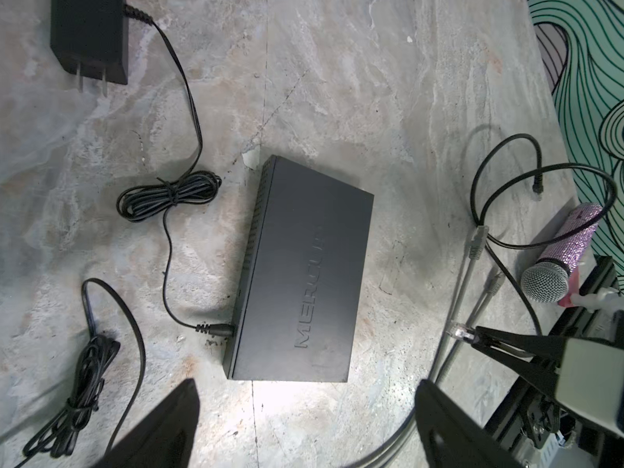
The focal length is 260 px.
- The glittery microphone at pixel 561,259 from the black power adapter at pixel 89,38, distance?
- 553 millimetres or so.
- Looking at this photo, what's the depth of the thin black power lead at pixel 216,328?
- Maybe 187 millimetres.
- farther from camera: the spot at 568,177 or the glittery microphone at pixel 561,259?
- The spot at 568,177, it's more distant.
